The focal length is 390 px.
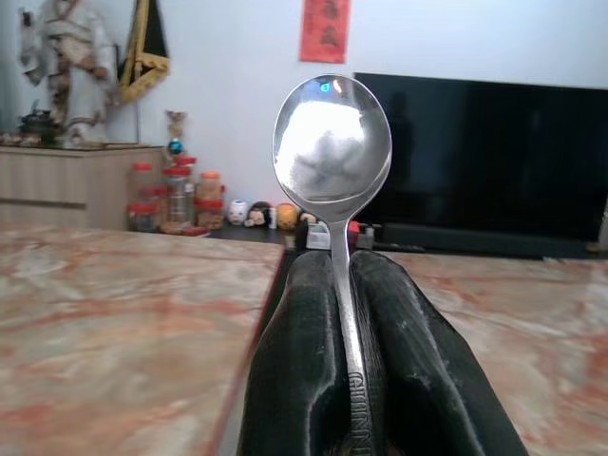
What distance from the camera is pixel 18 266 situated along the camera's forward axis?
69.1cm

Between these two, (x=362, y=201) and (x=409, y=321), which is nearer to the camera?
(x=409, y=321)

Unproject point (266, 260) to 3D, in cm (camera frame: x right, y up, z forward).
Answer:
(-8.0, -7.3, 83.3)

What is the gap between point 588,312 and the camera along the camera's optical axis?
26.12 inches

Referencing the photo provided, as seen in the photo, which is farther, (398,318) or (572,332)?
(572,332)

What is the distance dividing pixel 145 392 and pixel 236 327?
0.527 feet

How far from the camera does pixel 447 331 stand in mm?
67

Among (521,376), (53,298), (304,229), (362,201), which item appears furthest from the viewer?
(304,229)

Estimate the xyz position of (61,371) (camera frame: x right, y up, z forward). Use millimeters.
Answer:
(-257, -154, 407)

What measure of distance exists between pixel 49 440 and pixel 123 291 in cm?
30.9

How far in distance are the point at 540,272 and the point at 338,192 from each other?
3.078ft

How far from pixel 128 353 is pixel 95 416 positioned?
0.104m

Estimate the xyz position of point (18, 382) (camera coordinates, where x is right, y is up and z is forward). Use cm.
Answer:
(-28.7, -15.6, 38.8)

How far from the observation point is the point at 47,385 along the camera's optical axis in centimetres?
38.6

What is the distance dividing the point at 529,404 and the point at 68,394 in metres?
0.472

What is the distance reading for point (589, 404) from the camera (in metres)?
0.416

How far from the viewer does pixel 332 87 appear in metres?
0.129

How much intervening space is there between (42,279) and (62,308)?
130 mm

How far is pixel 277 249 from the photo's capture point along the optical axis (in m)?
0.914

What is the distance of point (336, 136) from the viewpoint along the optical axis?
0.412 ft

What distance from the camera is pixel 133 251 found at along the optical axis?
84.1cm

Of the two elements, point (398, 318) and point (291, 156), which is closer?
point (398, 318)

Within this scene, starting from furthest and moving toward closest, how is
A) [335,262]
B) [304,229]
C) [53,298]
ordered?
[304,229] > [53,298] > [335,262]
